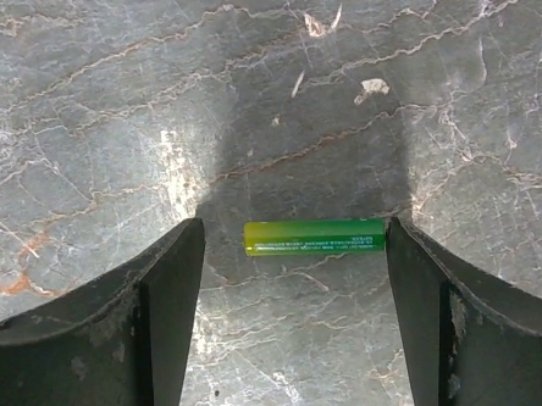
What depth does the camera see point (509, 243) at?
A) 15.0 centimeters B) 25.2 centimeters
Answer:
A
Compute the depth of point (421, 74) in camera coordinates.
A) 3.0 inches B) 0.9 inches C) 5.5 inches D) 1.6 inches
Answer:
C
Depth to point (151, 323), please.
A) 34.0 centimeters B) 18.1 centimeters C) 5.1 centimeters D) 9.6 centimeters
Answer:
D
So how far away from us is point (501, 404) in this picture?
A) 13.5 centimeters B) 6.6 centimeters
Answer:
B
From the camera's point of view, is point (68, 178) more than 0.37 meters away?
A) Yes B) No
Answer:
B
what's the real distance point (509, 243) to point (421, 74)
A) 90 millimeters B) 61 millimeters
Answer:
B
